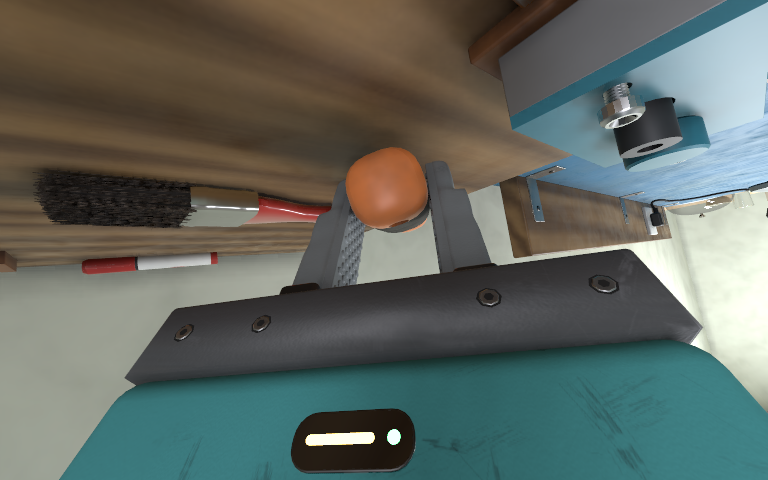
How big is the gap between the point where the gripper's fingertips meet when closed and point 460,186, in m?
0.12

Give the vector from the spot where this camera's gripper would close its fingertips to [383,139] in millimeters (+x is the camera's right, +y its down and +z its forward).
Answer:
(-6, -23, -3)

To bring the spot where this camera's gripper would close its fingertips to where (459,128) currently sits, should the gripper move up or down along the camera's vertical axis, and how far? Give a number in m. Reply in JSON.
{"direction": "up", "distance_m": 0.029}

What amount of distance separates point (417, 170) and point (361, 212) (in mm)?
27

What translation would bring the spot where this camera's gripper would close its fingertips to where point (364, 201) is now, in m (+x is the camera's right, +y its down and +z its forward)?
(-0.013, 0.012, -0.038)

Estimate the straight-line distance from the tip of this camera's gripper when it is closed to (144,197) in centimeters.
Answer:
12.9

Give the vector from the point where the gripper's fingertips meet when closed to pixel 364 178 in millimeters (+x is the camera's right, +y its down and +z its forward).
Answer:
(-13, 4, -39)

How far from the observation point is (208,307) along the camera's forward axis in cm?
7.6

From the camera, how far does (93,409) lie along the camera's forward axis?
1.167 feet

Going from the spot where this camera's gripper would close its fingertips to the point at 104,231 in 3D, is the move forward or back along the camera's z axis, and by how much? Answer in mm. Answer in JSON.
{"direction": "forward", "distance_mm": 91}

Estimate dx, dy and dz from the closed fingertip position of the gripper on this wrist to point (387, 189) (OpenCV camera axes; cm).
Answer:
(-0.4, 0.8, -4.1)

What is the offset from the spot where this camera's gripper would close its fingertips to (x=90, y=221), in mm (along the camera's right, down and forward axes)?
(-171, 16, 16)

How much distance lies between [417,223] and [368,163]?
0.05m

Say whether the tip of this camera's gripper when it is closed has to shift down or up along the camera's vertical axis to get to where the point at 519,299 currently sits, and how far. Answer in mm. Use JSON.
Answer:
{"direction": "down", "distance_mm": 38}

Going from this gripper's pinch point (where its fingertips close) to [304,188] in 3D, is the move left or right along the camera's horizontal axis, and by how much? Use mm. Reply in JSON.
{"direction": "left", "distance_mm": 60}

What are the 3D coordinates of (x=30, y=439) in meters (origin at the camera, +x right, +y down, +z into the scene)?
(-0.389, 0.219, 0.323)

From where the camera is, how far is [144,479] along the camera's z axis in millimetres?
47

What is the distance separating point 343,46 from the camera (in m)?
0.09

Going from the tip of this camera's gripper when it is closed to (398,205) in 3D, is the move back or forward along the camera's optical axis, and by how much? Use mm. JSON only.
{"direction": "back", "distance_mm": 41}
